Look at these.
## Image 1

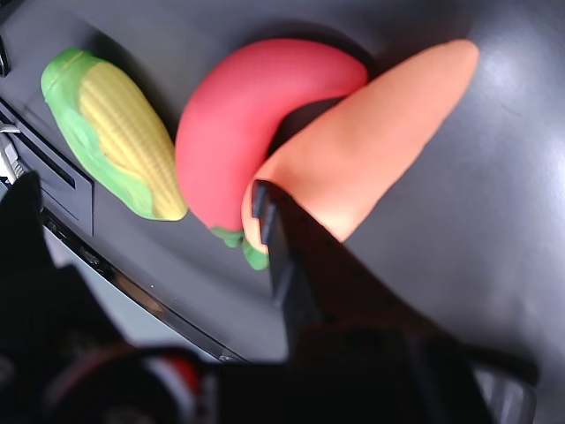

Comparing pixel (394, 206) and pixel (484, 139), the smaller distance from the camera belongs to pixel (484, 139).
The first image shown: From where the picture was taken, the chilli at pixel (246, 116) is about 14 cm away.
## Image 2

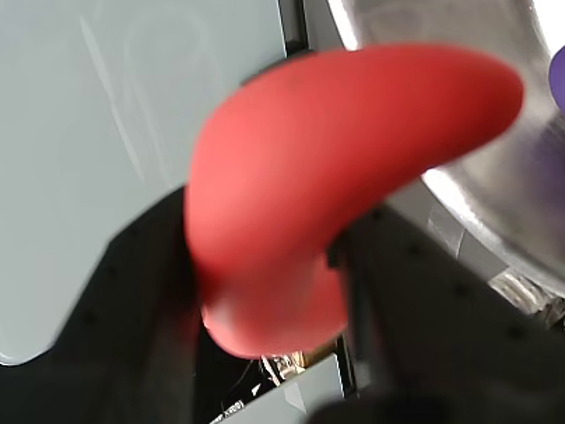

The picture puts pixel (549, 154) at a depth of 24 cm.
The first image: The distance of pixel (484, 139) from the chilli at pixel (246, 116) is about 9 cm.
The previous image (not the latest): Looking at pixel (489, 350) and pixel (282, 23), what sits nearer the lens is pixel (282, 23).
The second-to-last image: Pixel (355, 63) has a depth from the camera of 12 cm.
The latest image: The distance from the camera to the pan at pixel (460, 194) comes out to 24 cm.
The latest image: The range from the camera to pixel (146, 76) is 45 cm.
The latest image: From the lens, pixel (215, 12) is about 45 cm away.
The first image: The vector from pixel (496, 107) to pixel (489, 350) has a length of 19 cm.
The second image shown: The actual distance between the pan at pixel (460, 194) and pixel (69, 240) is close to 36 cm.
